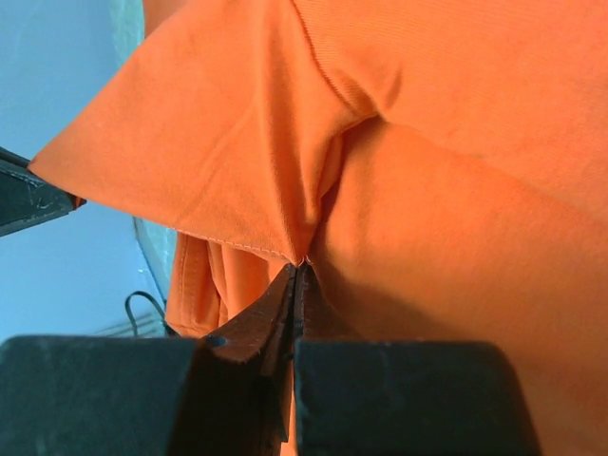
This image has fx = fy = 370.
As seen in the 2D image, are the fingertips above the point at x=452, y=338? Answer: Yes.
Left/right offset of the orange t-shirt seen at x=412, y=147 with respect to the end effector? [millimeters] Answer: Right: 31 mm.
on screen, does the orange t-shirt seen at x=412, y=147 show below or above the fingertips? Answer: Above.
